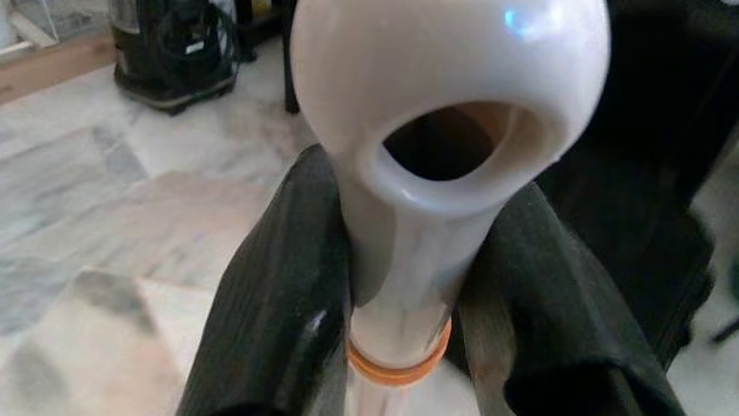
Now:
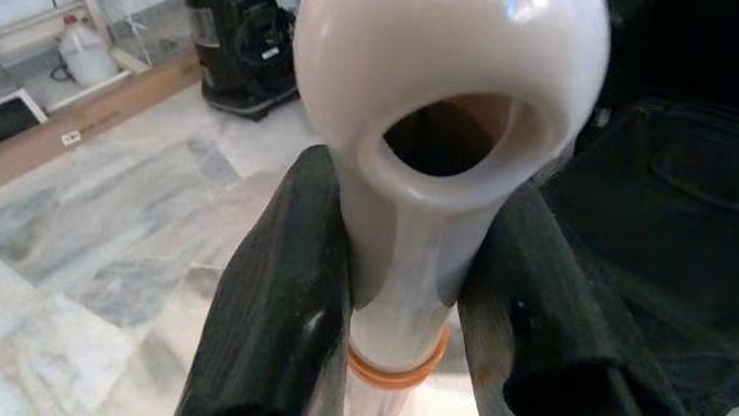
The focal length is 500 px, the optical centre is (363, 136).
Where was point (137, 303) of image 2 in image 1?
[13, 307]
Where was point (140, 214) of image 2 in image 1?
[27, 206]
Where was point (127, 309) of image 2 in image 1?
[0, 314]
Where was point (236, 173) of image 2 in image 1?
[144, 170]
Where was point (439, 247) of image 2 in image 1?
on the gripper
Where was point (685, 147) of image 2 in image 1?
[584, 192]
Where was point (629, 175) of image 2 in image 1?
hidden
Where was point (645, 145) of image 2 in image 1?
[550, 186]
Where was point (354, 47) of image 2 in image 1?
moved
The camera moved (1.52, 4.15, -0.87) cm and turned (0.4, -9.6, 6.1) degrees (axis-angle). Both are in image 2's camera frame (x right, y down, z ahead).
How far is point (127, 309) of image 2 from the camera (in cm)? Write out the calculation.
In image 1: (0, 314)
Lens distortion: small
Corrected for the turn = (0, 314) rotated by (-0.4, 9.6, -6.1) degrees = (133, 331)
Parallax in y = 331 - 309 = 22 px
Pixels from centre = 331 - 136 = 195 px
Depth = (focal length · move down - pixels from centre · move ahead) / parallax = (500 · 4.15 - 195 · (-0.87)) / 22 = (2075 - (-169.65)) / 22 = 2244.65 / 22 = 102.0 cm
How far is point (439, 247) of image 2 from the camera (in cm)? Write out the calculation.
In image 1: it moves with the camera, so can't triangulate
Estimated depth ≈ 6.5 cm
